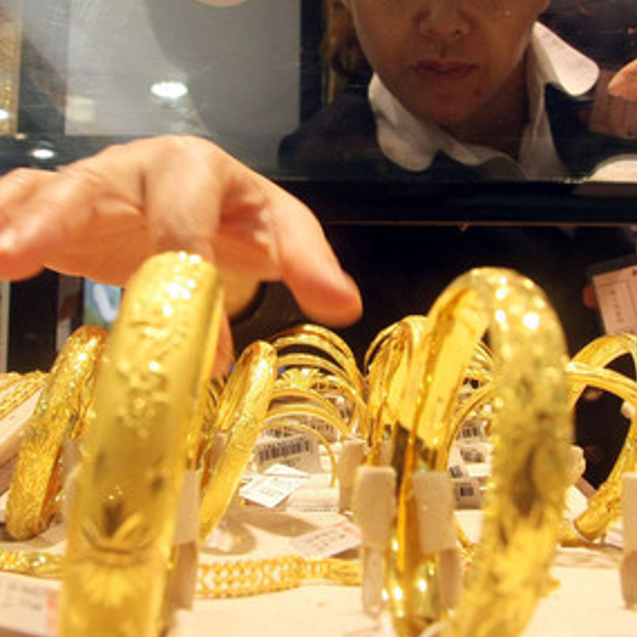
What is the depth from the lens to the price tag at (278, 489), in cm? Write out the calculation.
Edge pixels: (238, 495), (309, 476)
True size parallel to the image plane ≈ 3.0 cm
Apparent size = √((309 - 238)² + (495 - 476)²) = 73 px
Focal length ≈ 810 px
Depth = focal length × true size / apparent size = 810 × 3.0 / 73 = 33.3 cm
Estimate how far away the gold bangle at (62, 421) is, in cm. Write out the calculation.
Edge pixels: (81, 327), (21, 541)
True size parallel to the image plane ≈ 7.0 cm
Apparent size = √((81 - 21)² + (541 - 327)²) = 222 px
Depth = focal length × true size / apparent size = 810 × 7.0 / 222 = 25.5 cm
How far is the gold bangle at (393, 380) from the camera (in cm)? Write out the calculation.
Edge pixels: (411, 315), (371, 463)
True size parallel to the image plane ≈ 4.2 cm
Apparent size = √((411 - 371)² + (463 - 315)²) = 153 px
Depth = focal length × true size / apparent size = 810 × 4.2 / 153 = 22.2 cm
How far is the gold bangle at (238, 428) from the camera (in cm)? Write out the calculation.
Edge pixels: (263, 341), (202, 539)
True size parallel to the image plane ≈ 7.0 cm
Apparent size = √((263 - 202)² + (539 - 341)²) = 207 px
Depth = focal length × true size / apparent size = 810 × 7.0 / 207 = 27.4 cm
